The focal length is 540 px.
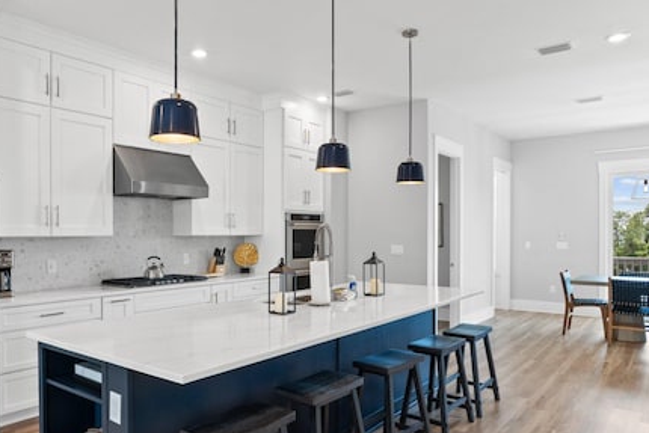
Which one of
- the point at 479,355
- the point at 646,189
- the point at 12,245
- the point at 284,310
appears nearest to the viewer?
the point at 284,310

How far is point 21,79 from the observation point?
12.1ft

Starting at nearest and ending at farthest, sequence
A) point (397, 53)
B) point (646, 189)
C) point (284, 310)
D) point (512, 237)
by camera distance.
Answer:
1. point (284, 310)
2. point (397, 53)
3. point (646, 189)
4. point (512, 237)

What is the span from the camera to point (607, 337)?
6458 millimetres

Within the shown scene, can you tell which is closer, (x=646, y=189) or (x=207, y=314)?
(x=207, y=314)

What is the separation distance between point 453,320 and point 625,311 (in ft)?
6.16

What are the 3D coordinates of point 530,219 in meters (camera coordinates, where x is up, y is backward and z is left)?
(-0.06, -8.93, -3.28)

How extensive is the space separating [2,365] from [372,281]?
2.53m

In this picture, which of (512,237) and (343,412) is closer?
(343,412)

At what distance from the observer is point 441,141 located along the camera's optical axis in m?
6.49

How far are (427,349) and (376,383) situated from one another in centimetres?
40

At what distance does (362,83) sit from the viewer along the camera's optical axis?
554 centimetres

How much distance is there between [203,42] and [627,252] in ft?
23.2

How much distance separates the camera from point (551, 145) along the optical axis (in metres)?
8.80

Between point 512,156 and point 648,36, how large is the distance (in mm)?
4666

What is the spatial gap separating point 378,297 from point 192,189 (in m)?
1.97

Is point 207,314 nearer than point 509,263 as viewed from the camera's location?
Yes

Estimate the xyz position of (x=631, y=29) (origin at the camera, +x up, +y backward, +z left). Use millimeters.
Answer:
(1395, -4298, -2286)

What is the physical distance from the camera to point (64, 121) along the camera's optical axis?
13.0 ft

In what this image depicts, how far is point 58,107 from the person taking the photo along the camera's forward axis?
12.8ft

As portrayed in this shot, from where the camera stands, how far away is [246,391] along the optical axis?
2.47 m

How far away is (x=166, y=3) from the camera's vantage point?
11.7 ft

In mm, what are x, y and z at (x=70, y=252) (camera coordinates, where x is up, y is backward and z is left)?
(-295, -4218, 2070)
